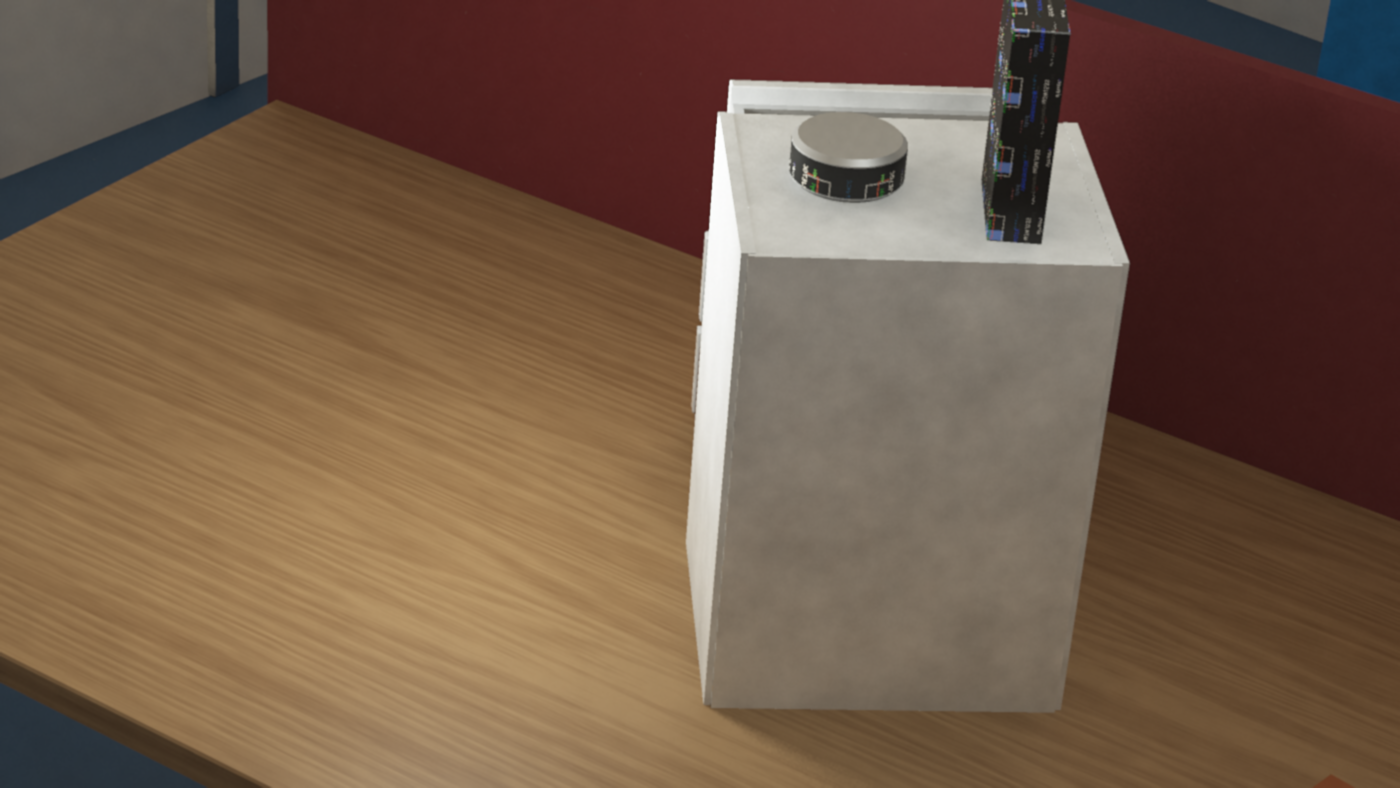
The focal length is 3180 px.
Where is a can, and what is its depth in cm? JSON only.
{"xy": [848, 157], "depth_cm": 228.4}
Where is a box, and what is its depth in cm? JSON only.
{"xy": [1024, 118], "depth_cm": 221.3}
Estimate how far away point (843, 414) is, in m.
2.29
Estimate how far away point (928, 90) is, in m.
2.50
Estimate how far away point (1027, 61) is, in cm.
219.1
